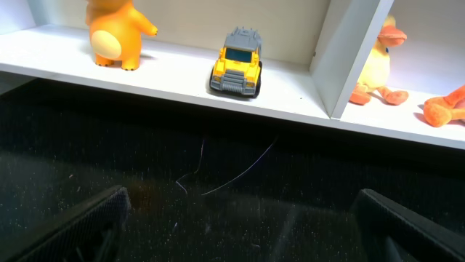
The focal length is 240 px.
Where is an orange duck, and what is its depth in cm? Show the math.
Position in the image: (117, 33)
Edge pixels: (89, 35), (155, 35)
Size in pixels = 155 − 89 = 66 px
Actual size ≈ 8.2 cm
Distance = focal length × actual size / size in pixels = 240 × 8.2 / 66 = 29.8 cm
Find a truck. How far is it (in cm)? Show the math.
Position in the image: (236, 61)
Edge pixels: (218, 56), (261, 66)
Size in pixels = √((261 − 218)² + (66 − 56)²) = 44 px
Actual size ≈ 5.4 cm
Distance = focal length × actual size / size in pixels = 240 × 5.4 / 44 = 29.5 cm
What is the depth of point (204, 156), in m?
0.351
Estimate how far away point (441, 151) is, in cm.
44.7
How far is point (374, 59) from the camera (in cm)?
32.9
